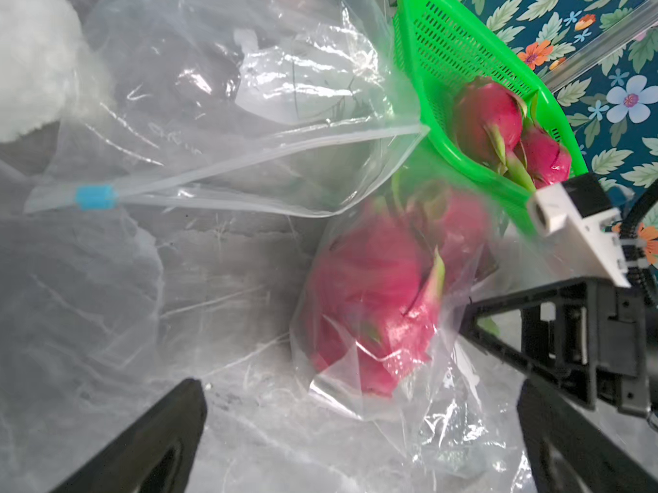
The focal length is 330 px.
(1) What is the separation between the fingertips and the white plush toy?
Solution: The gap is 0.187 metres.
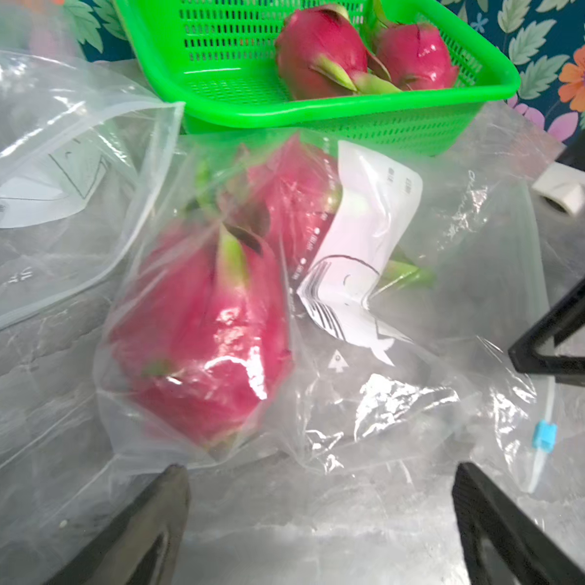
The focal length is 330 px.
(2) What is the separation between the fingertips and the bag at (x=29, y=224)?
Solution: The gap is 0.291 metres.
